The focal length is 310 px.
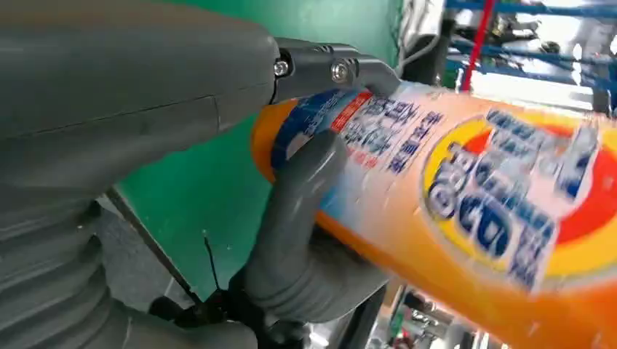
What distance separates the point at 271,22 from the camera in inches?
15.09

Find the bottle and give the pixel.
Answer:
(466, 189)

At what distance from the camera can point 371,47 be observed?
2.179 ft
